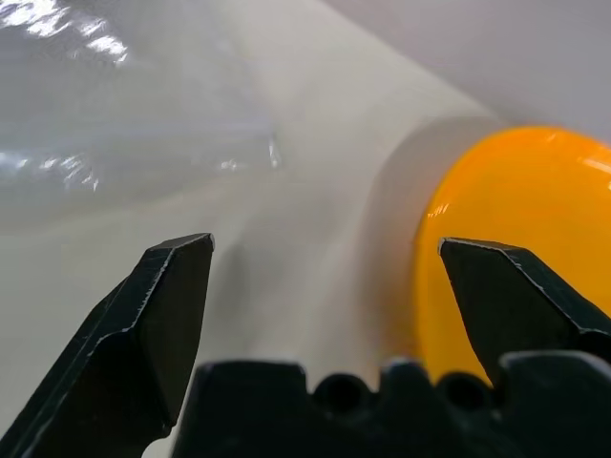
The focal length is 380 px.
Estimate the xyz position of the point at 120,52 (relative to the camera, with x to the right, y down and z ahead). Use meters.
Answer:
(-0.069, -0.068, 0.143)

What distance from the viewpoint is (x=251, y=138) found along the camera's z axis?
150 millimetres

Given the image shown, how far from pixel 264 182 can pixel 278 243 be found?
0.025 meters

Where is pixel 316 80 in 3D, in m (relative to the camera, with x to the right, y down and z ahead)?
(0.007, -0.070, 0.178)

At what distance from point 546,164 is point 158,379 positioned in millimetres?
204

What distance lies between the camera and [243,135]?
0.490 feet

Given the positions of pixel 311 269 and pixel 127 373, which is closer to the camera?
pixel 127 373

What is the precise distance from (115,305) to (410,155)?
15.0cm

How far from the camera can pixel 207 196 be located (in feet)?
0.438

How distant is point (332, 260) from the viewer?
0.143m

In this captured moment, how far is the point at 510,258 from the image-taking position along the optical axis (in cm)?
7.5

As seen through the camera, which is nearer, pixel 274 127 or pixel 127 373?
pixel 127 373

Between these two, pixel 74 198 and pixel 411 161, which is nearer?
pixel 74 198

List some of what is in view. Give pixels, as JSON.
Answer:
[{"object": "round yellow plate", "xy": [531, 197]}]

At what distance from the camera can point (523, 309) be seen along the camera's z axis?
0.071 m

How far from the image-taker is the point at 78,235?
0.368 ft

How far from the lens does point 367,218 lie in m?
0.156
